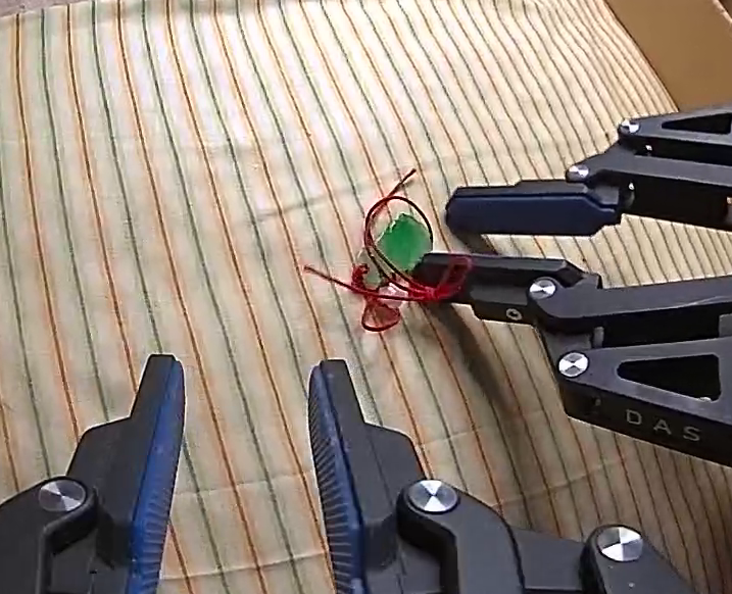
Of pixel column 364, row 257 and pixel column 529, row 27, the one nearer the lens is pixel column 364, row 257.
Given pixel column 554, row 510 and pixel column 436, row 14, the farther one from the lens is pixel column 436, row 14.
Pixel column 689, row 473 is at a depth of 0.217 m.
